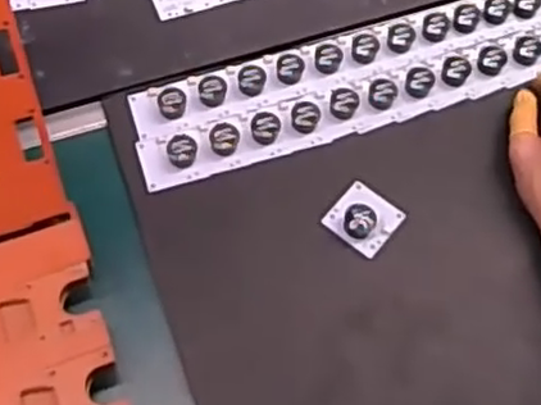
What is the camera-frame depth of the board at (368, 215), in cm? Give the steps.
Edges: (338, 198), (389, 240)
True size across the line of sight: about 4.8 cm
Size in pixels = sqrt((389 - 338)^2 + (240 - 198)^2) = 66 px
Focal length: about 840 px
Depth = focal length * true size / size in pixels = 840 * 4.8 / 66 = 61.1 cm
